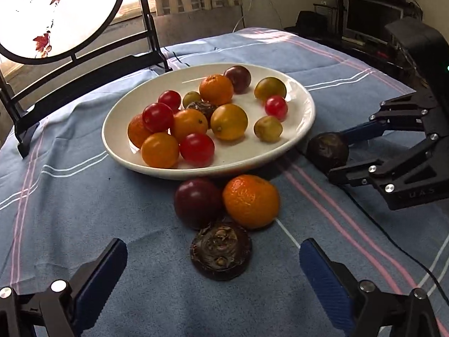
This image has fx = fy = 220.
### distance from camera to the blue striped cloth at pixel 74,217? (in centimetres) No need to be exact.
19 cm

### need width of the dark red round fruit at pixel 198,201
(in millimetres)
36 mm

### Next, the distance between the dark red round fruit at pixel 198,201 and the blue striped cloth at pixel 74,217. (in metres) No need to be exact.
0.14 m

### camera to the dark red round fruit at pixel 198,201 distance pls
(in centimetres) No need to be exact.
15 cm

